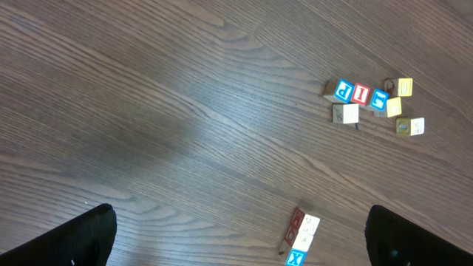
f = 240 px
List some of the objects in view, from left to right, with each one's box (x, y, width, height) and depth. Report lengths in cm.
1. wooden letter block: [285, 226, 28, 26]; 38.7 cm
2. wooden letter block: [290, 208, 30, 28]; 38.5 cm
3. wooden letter block: [323, 79, 31, 24]; 37.5 cm
4. wooden letter block: [333, 103, 26, 21]; 38.4 cm
5. wooden letter block: [350, 83, 21, 23]; 38.5 cm
6. wooden letter block: [361, 89, 28, 23]; 39.5 cm
7. wooden letter block: [374, 97, 28, 20]; 40.5 cm
8. wooden letter block: [384, 78, 29, 19]; 40.6 cm
9. wooden letter block: [396, 117, 29, 19]; 43.4 cm

